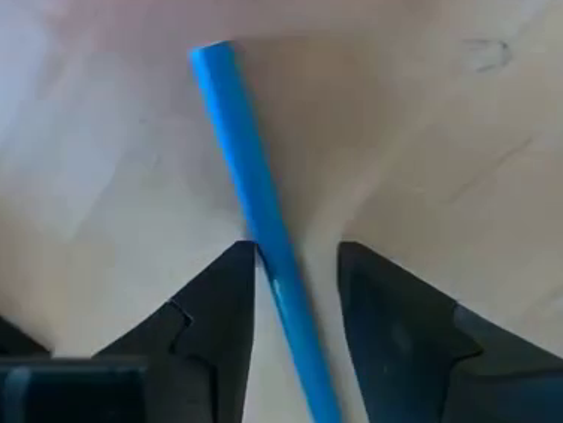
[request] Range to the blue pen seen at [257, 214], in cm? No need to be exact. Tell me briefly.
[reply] From the viewpoint of this photo, the blue pen seen at [257, 214] is 11 cm away.
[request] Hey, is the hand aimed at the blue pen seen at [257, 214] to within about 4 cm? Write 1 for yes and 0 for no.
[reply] 1
